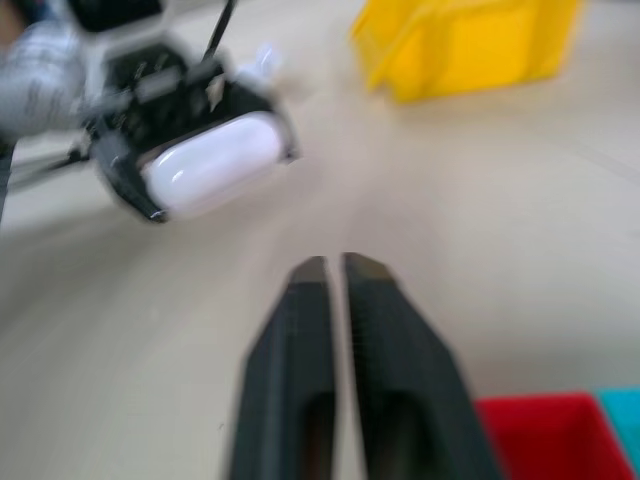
Camera-to-point at 161,121 range? (Unit: cm) 21.3
Camera-to-point at 217,93 range? (Unit: cm) 22.6
Camera-to-point at 143,33 range? (Unit: cm) 20.2
Camera-to-point at 122,82 range? (Unit: cm) 20.0
Camera-to-point at 520,62 range? (Unit: cm) 34.1
Camera-to-point at 271,122 range? (Unit: cm) 17.3
